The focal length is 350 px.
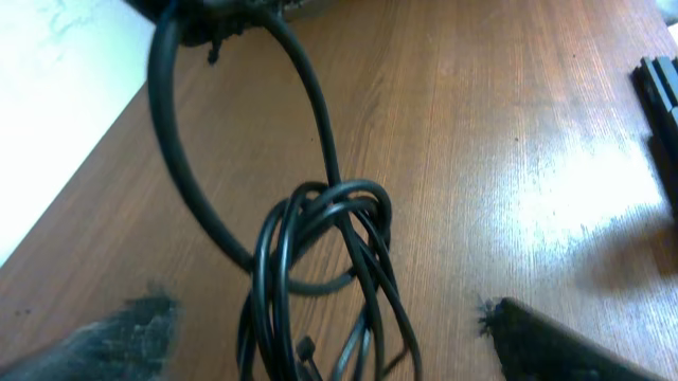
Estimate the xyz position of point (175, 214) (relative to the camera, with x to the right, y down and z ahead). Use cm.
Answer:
(-20.2, 2.9, 42.2)

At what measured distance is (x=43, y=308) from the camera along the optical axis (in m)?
0.376

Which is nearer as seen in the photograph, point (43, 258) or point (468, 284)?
point (468, 284)

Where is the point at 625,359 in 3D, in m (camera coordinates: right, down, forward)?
(0.222, 0.131, 0.265)

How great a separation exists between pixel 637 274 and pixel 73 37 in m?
0.725

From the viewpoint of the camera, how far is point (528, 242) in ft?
1.081

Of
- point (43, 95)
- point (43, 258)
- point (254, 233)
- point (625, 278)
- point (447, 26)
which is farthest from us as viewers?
point (447, 26)

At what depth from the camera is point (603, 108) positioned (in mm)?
407

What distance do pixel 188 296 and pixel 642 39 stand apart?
659 mm

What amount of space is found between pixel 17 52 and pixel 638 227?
0.717 metres

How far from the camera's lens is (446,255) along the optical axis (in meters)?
0.336

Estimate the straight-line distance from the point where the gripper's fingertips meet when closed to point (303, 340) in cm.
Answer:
22.9

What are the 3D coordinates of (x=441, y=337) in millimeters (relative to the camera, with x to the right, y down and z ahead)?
(87, 126, 295)

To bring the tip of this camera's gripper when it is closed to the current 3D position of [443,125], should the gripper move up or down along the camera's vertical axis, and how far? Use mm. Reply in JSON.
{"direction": "up", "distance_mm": 116}

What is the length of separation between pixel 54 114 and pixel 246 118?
25.7 cm

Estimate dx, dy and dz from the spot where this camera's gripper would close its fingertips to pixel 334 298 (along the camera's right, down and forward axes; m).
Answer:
(-0.004, 0.070, 0.234)

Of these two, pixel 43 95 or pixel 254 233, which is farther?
pixel 43 95

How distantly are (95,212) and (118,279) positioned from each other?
120mm

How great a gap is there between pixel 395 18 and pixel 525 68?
0.783 ft

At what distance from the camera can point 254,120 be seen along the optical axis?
1.634ft

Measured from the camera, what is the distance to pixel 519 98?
437 millimetres

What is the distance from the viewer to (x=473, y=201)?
364 millimetres

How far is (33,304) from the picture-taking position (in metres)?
0.381

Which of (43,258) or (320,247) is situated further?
(43,258)

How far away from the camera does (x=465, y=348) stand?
28.6 cm

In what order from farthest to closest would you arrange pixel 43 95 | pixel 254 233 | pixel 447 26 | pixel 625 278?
pixel 447 26 > pixel 43 95 > pixel 254 233 > pixel 625 278

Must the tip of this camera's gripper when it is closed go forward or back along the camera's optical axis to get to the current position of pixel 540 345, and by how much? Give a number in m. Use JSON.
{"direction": "back", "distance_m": 0.020}
